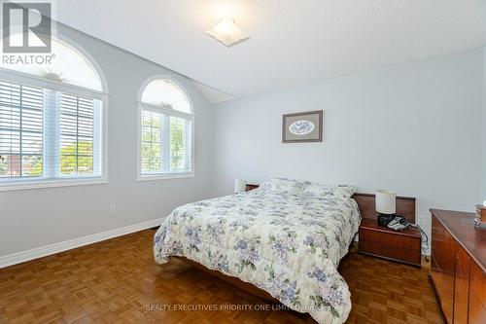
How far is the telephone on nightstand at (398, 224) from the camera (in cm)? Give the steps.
Edge pixels: (387, 224), (410, 224)
Actual size ≈ 28.5 cm
Size in pixels = 410 − 387 = 23 px
Focal length ≈ 210 px
Distance from the camera = focal length × actual size / size in pixels = 210 × 28.5 / 23 = 260.2 cm
